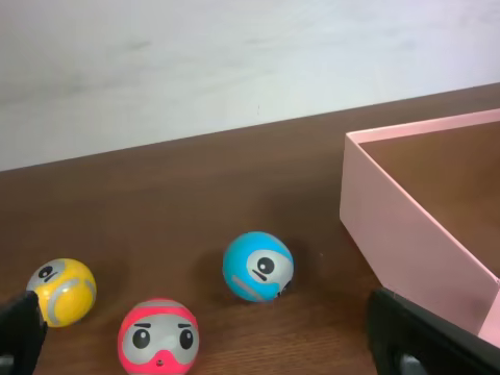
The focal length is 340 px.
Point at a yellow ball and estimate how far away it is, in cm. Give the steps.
Position in the image: (61, 282)
Edges: (47, 262), (81, 318)
Size in pixels = √((81 − 47)² + (318 − 262)²) = 66 px
True size ≈ 5.5 cm
Distance from the camera = focal length × true size / size in pixels = 340 × 5.5 / 66 = 28.3 cm
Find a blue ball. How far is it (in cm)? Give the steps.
Position in the image: (258, 264)
Edges: (232, 242), (281, 291)
Size in pixels = √((281 − 232)² + (291 − 242)²) = 69 px
True size ≈ 5.5 cm
Distance from the camera = focal length × true size / size in pixels = 340 × 5.5 / 69 = 27.1 cm
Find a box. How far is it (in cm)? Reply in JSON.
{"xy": [441, 191], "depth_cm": 35.6}
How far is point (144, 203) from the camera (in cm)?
45.7
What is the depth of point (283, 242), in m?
0.35
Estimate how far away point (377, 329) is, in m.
0.09
